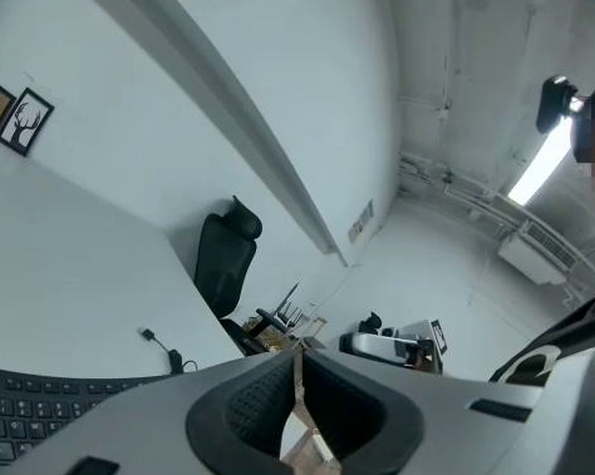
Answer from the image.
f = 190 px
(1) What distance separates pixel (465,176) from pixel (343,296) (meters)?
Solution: Around 2.16 meters.
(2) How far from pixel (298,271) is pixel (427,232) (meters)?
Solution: Roughly 2.04 meters in a straight line.
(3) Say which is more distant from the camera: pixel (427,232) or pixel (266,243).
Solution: Pixel (427,232) is the farther one.
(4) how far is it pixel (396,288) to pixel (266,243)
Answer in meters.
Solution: My estimate is 1.89 meters.
